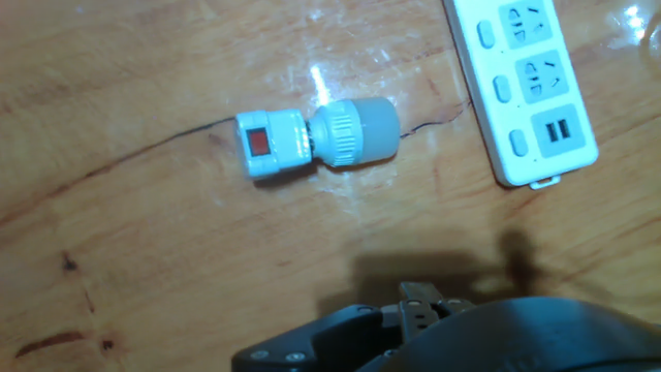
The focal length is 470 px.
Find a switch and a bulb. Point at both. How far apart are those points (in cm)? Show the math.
Switch: pixel (485, 31), depth ≈ 34.6 cm
Bulb: pixel (347, 135), depth ≈ 32.8 cm
Offset in the image plane ≈ 12.9 cm
Depth offset = 34.6 − 32.8 = 1.8 cm
Distance = √(offset in the image plane² + depth offset²) = √(12.9² + 1.8²) = 13.0 cm
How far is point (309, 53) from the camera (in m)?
0.382
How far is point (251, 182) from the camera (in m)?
0.385
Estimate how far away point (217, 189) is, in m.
0.386
